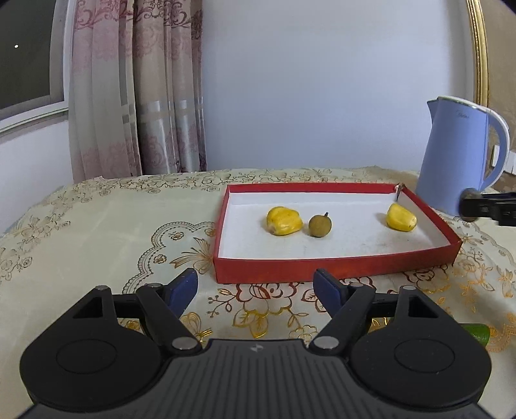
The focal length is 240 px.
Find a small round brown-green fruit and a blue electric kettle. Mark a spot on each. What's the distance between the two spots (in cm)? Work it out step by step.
Small round brown-green fruit: pixel (319, 224), depth ~ 29.7 cm
Blue electric kettle: pixel (454, 162), depth ~ 33.7 cm
Difference across the image ~ 31.8 cm
Depth difference = 33.7 - 29.7 = 4.0 cm
Straight-line distance = sqrt(difference across the image**2 + depth difference**2) = sqrt(31.8**2 + 4.0**2) = 32.1 cm
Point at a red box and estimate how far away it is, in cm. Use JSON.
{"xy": [366, 205], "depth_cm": 38.1}
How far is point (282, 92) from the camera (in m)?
0.999
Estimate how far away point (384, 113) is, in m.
0.868
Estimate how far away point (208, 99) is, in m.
1.127
